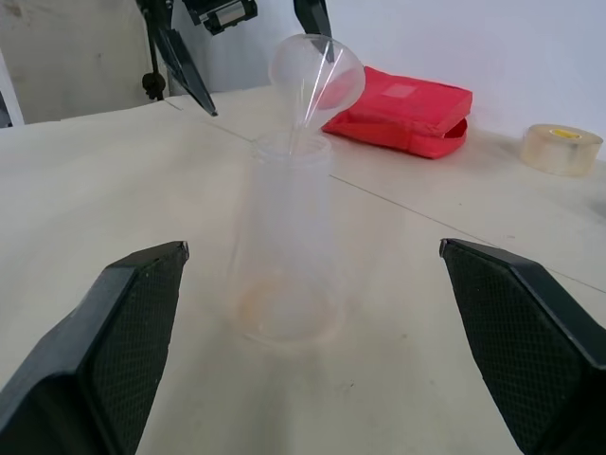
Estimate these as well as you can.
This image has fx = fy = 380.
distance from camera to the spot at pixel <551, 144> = 55 cm
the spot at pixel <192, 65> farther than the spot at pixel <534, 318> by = 19 cm
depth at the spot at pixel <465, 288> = 9 cm
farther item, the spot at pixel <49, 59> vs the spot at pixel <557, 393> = the spot at pixel <49, 59>
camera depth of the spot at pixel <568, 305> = 6 cm
